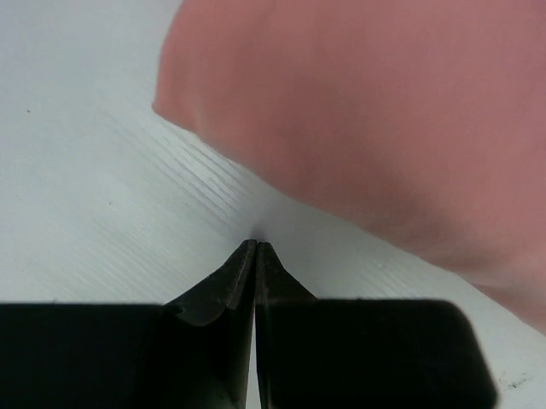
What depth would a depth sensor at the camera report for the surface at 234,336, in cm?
6.1 centimeters
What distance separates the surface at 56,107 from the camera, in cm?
13.5 centimeters
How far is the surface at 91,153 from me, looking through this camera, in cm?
14.1 centimeters
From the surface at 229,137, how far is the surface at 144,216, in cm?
6.1 centimeters
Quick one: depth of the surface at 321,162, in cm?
11.9 centimeters
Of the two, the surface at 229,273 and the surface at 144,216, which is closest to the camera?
The surface at 229,273
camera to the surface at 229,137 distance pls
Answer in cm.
11.8 centimeters
